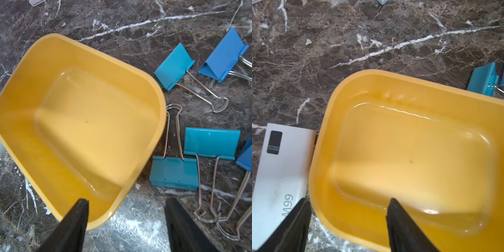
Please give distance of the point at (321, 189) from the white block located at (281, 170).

5.7 centimeters

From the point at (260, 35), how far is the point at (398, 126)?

26.3 centimeters

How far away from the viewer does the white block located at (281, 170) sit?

15.7 centimeters

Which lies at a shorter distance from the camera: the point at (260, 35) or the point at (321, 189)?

the point at (321, 189)

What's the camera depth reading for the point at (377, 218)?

18.3 centimeters

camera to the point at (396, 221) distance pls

7.9 centimeters

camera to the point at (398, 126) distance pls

22.0 centimeters

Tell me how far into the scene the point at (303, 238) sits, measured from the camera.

7.6 centimeters

